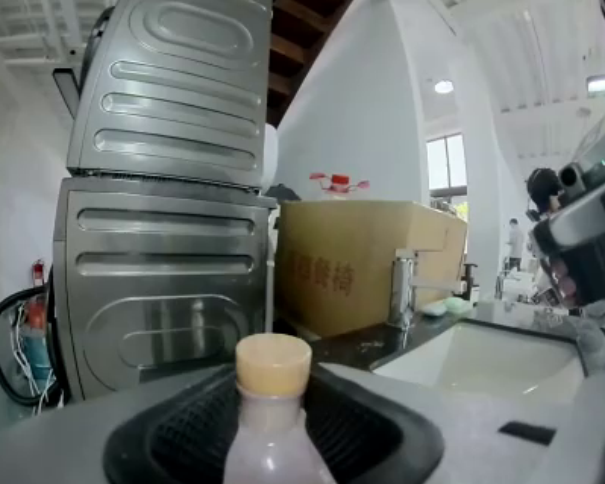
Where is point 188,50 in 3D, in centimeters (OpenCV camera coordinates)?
(-28.0, -51.4, 46.0)

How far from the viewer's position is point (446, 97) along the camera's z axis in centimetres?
417.1

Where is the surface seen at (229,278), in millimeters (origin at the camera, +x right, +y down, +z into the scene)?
(-184, 92, 554)

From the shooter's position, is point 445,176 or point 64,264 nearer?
point 64,264

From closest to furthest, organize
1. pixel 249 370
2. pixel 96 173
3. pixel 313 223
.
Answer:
pixel 249 370, pixel 96 173, pixel 313 223

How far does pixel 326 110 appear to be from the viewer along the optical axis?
161.5 centimetres

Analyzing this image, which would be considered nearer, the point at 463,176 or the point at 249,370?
the point at 249,370

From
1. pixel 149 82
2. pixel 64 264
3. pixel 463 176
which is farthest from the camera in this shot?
pixel 463 176

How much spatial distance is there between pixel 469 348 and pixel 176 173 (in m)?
0.820

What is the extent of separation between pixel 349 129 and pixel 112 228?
1.451 meters

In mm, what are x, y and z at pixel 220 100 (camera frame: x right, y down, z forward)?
(-204, -374, 524)

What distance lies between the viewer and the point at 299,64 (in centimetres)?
151.4

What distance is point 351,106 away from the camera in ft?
4.676

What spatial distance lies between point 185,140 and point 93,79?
0.896ft

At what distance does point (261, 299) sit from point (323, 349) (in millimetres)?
292

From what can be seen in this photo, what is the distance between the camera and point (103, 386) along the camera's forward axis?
354 millimetres

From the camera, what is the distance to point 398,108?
1150 mm

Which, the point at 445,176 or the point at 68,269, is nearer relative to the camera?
the point at 68,269

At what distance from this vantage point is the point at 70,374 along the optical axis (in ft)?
1.018

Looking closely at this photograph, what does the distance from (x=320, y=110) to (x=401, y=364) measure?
1800 millimetres

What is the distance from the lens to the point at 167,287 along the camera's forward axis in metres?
0.460

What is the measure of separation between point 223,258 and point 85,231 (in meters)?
0.323

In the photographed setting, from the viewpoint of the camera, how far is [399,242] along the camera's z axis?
55.5cm
